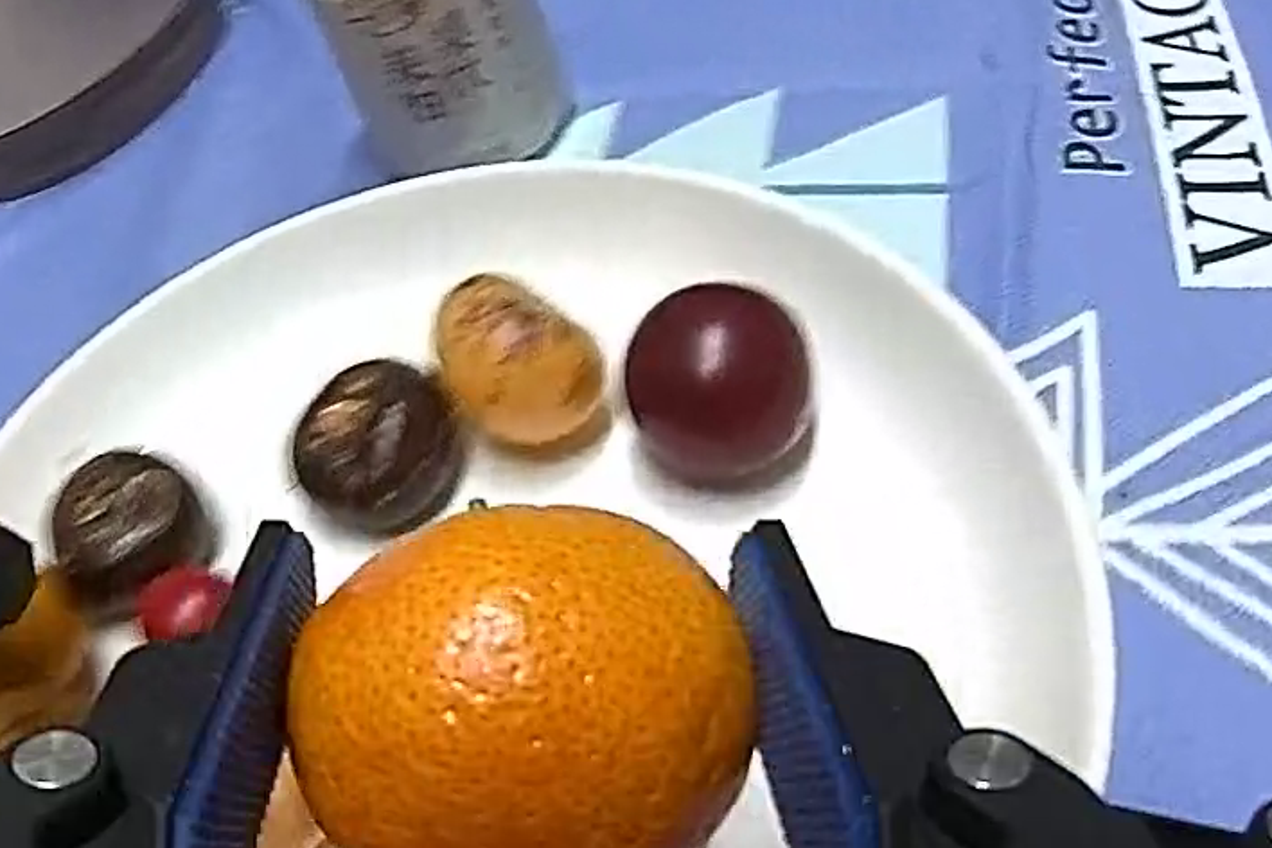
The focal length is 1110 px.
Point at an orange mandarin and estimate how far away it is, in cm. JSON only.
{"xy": [521, 714], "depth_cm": 9.1}
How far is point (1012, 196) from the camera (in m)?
0.27
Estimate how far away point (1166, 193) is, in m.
0.26
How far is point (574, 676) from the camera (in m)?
0.09
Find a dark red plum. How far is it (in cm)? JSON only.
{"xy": [719, 381], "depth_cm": 21.2}
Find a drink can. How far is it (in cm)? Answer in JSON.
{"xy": [437, 40], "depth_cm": 30.6}
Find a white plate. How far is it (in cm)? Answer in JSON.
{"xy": [1003, 534], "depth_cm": 18.3}
